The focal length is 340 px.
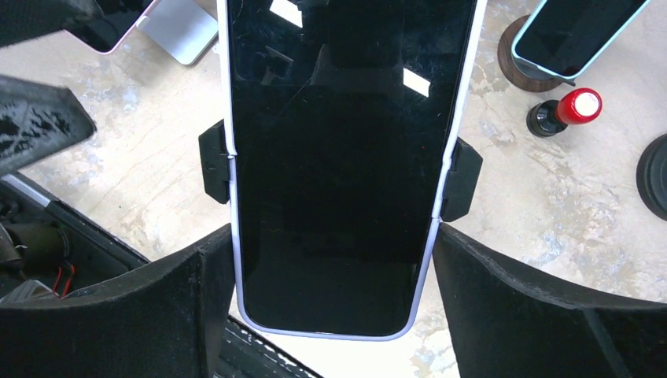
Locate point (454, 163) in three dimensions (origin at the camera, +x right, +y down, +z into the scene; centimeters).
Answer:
(3.8, -1.0, 11.2)

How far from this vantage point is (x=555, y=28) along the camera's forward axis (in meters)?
0.33

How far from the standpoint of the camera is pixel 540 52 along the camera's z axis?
345 mm

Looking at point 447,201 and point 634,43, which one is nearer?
point 447,201

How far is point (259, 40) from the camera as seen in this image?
0.322ft

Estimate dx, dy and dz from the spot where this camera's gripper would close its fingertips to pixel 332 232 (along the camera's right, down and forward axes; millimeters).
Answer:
(-1, -1, -25)

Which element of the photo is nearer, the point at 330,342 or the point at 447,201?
the point at 447,201

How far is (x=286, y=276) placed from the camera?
0.13 meters

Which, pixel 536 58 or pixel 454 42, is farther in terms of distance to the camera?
pixel 536 58

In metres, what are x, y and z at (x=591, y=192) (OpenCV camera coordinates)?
(0.304, -0.003, 0.408)

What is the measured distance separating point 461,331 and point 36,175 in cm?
50.7

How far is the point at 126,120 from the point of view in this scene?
409 millimetres

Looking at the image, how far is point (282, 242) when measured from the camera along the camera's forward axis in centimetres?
12.7

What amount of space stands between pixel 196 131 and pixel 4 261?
0.699ft

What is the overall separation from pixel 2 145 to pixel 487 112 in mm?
427

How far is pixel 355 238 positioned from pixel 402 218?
19mm

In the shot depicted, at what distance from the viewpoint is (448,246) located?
12.7cm

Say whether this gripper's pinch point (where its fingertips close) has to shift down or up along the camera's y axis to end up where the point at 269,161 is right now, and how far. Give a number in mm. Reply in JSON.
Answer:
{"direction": "up", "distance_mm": 26}

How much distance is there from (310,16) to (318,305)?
105mm

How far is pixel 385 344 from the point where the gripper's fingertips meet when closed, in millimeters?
307

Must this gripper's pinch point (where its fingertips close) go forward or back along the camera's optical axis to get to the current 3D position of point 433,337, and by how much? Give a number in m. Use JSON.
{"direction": "forward", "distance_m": 0.255}

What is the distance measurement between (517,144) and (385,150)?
361 mm

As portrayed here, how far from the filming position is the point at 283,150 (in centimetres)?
11.1

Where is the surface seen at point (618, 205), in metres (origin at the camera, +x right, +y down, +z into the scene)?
(0.336, 0.013, 0.408)

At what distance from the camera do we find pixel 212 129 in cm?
10.9

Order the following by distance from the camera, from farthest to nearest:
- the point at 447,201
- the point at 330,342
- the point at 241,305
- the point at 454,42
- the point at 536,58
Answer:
1. the point at 330,342
2. the point at 536,58
3. the point at 241,305
4. the point at 447,201
5. the point at 454,42

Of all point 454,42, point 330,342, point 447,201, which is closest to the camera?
point 454,42
